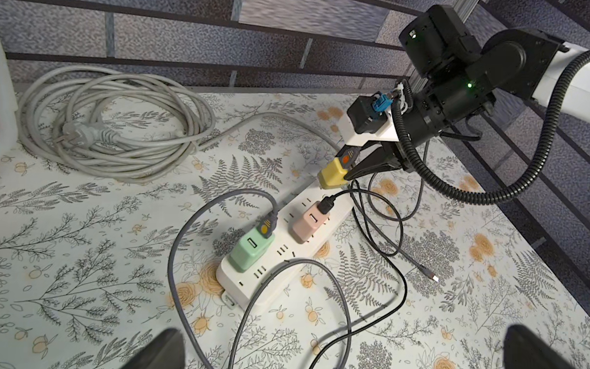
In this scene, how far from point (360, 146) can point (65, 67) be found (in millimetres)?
440

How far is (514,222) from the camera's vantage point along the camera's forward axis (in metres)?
0.754

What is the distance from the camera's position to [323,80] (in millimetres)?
790

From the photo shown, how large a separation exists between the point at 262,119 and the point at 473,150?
1.874 ft

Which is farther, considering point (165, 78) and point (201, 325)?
point (165, 78)

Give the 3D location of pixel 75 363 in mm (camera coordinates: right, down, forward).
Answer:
(-196, 150, 345)

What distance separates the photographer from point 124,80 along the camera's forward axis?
55.2 centimetres

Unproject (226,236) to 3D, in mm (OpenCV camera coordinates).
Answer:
(-88, 63, 465)

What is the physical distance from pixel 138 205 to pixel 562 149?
80.5 centimetres

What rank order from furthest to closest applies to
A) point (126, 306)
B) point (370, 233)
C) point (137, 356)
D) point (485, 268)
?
1. point (485, 268)
2. point (370, 233)
3. point (126, 306)
4. point (137, 356)

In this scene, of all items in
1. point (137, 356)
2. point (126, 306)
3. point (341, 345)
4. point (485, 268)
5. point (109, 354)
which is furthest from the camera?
point (485, 268)

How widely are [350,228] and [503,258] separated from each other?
1.115 feet

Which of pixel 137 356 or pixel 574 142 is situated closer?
pixel 137 356

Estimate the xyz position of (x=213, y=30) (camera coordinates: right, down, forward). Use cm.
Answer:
(-14.0, -25.7, 58.7)

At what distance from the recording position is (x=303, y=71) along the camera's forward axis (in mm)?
742

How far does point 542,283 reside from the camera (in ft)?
1.994

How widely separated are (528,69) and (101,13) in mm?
571

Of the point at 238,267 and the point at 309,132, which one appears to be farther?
the point at 309,132

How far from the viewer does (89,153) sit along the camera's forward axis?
44.5cm

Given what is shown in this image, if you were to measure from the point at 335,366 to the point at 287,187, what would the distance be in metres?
0.252

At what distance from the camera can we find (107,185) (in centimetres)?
45.7

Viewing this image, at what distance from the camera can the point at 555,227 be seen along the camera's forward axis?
676 mm

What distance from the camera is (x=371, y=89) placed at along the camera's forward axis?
2.877ft
